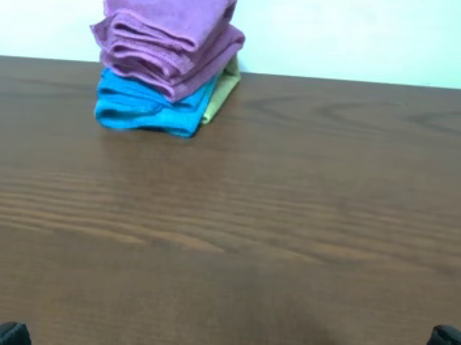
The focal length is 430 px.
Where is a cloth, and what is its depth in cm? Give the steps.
Position in the image: (132, 109)
Endpoints: (98, 99), (206, 107)
Size in the image = √((206 − 98)² + (107 − 99)²) = 108 px
True size ≈ 11.7 cm
Depth = focal length × true size ÷ size in the image = 430 × 11.7 ÷ 108 = 46.6 cm
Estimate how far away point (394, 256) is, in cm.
33.0
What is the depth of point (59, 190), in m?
0.386
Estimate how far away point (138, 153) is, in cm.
43.5
